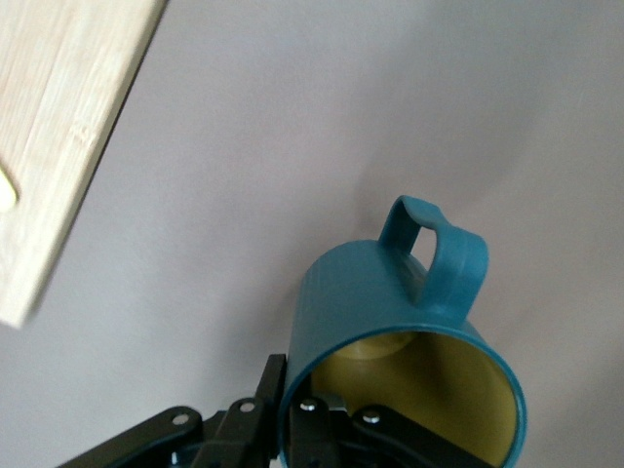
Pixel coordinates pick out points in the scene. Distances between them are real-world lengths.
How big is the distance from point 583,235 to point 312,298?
0.837ft

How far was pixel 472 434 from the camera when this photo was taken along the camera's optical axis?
0.144 m

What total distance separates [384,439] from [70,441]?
0.392 meters

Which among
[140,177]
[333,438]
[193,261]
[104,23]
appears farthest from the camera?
[193,261]

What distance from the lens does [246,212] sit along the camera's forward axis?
0.940 ft

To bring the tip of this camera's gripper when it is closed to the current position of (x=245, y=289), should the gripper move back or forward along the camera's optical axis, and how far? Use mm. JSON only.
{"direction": "forward", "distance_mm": 144}

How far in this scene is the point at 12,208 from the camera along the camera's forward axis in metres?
0.262

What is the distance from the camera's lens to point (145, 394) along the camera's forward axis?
13.51 inches

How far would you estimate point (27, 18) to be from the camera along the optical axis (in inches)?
8.80

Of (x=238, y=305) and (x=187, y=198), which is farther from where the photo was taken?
(x=238, y=305)

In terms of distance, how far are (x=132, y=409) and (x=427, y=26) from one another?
15.74 inches

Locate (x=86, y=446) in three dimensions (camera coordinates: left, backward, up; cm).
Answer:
(22.1, -36.2, -20.4)

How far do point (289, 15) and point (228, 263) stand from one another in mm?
182

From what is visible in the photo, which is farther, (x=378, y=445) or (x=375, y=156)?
(x=375, y=156)

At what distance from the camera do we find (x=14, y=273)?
0.281m

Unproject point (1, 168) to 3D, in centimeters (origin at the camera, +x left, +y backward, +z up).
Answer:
(21.2, -25.3, 4.6)

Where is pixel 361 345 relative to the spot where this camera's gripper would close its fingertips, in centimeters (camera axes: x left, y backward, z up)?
(-3.6, -4.0, 0.0)

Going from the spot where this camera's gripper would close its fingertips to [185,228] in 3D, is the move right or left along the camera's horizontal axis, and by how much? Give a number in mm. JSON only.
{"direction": "left", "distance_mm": 87}

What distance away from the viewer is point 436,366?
0.588 ft

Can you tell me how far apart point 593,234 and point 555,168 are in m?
0.067

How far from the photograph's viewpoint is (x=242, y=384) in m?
0.342

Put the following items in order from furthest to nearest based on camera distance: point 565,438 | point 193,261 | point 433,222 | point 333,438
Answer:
point 565,438
point 193,261
point 433,222
point 333,438

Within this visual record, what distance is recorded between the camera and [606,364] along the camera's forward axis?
33.8 cm

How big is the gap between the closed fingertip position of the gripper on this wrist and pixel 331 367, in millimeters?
38

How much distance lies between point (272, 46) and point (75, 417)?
370 mm

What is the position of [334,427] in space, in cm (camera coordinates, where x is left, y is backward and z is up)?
(-0.6, -11.2, -5.7)

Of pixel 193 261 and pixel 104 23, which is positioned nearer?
pixel 104 23
